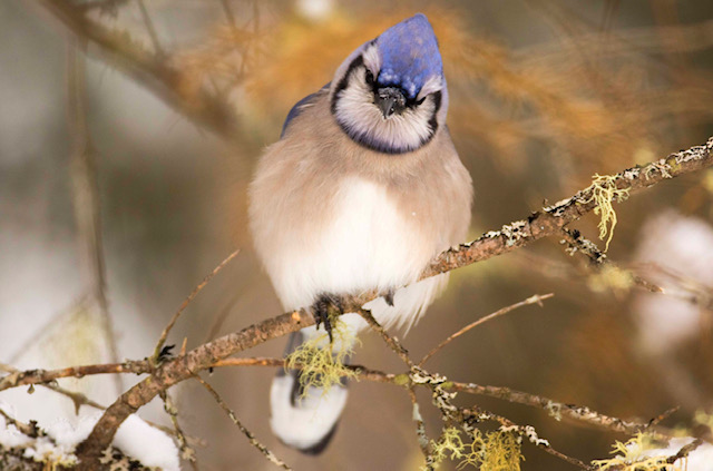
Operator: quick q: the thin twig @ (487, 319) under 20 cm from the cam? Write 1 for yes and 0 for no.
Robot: 0
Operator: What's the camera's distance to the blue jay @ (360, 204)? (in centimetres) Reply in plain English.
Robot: The blue jay @ (360, 204) is at a depth of 44.8 cm.
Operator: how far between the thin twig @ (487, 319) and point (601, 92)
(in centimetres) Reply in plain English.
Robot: The direct distance between the thin twig @ (487, 319) and point (601, 92) works out to 15.1 cm.
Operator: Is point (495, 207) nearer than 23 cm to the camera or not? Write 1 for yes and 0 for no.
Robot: 0
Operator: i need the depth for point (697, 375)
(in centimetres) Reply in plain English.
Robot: The estimated depth of point (697, 375) from the camera is 46.7 cm.
